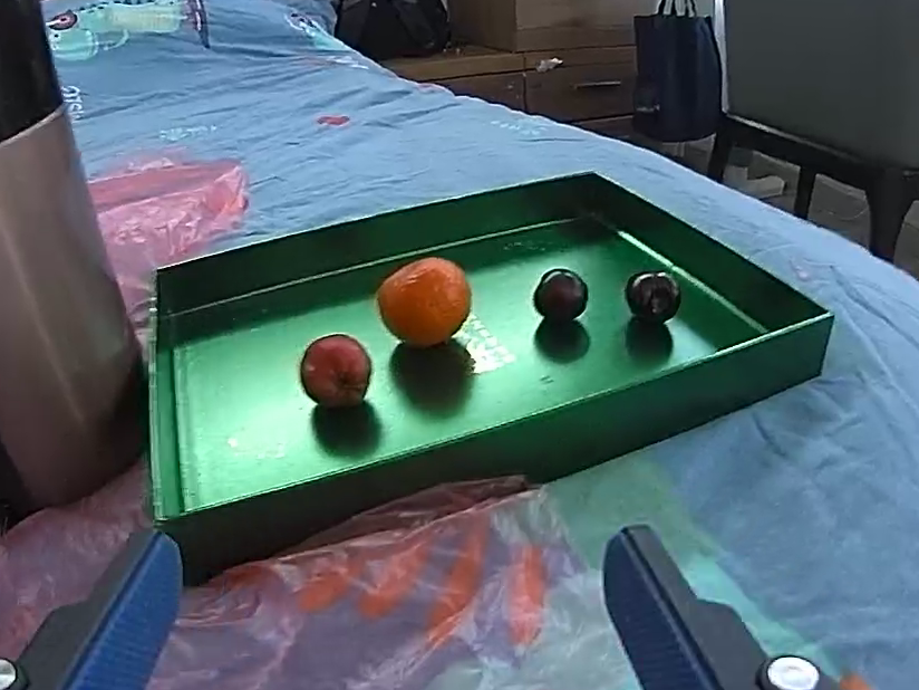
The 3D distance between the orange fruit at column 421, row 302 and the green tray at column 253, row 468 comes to 10.9 cm.
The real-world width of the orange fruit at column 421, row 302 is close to 4.4 cm.
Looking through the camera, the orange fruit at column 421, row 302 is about 32.0 cm away.
